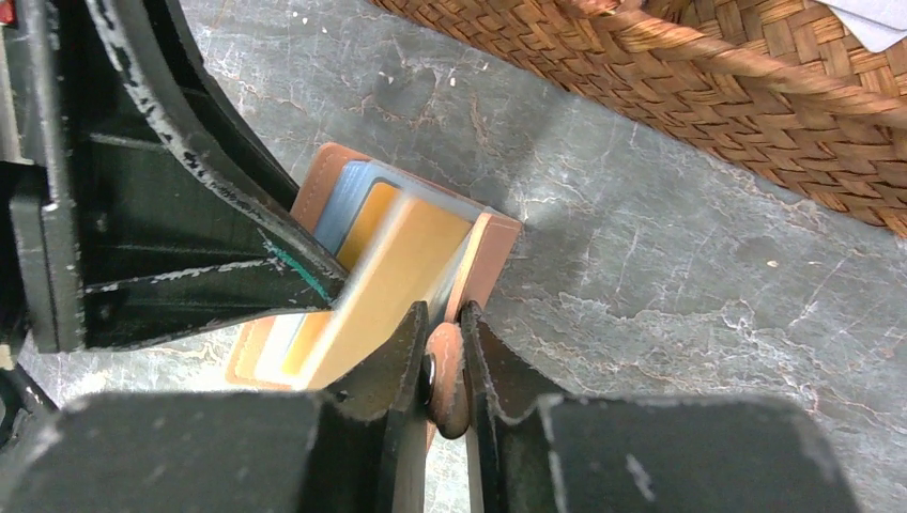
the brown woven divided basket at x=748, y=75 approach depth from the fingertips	0.016 metres
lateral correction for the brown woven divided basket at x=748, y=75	Right
